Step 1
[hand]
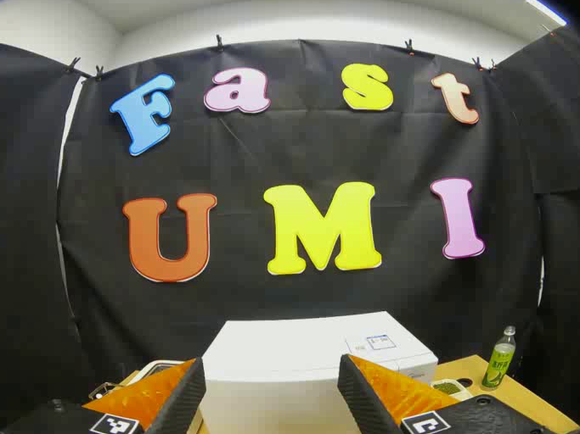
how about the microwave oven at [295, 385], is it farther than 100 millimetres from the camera Yes
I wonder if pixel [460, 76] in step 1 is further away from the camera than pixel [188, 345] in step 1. Yes
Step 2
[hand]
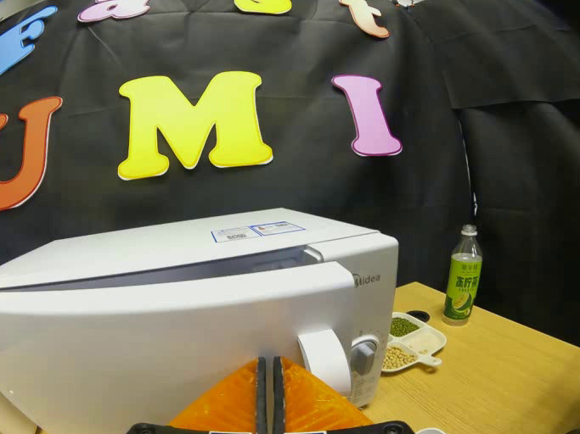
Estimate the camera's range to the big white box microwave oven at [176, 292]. Depth: 125 millimetres.
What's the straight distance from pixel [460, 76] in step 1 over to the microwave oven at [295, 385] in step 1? I'd say 1270 millimetres.
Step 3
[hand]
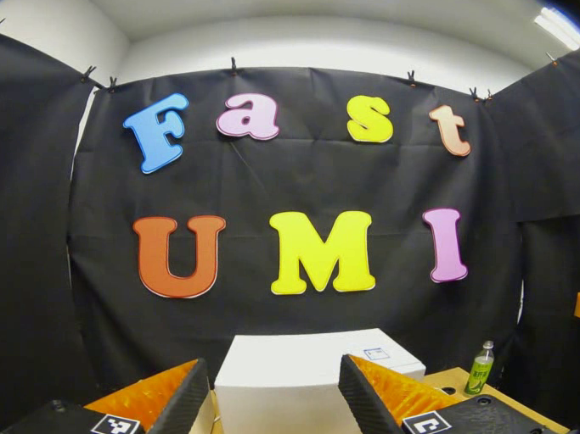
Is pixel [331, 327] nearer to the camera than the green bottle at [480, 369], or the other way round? Looks like the green bottle at [480, 369].
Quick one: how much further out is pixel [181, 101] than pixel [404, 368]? Depth difference is 490 millimetres.
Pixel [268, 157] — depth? I'd estimate 873 millimetres.
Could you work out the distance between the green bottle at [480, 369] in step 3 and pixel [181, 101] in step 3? Around 1337 millimetres.
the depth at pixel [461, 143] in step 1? Somewhere near 800 millimetres.
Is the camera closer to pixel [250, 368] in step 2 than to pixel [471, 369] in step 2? Yes
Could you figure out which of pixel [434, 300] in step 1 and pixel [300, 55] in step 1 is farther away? It would be pixel [300, 55] in step 1.
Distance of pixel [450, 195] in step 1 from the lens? Around 767 millimetres.
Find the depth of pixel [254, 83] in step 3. Roughly 941 millimetres from the viewpoint.
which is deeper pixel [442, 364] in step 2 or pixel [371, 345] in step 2 Pixel [442, 364] in step 2 is deeper.
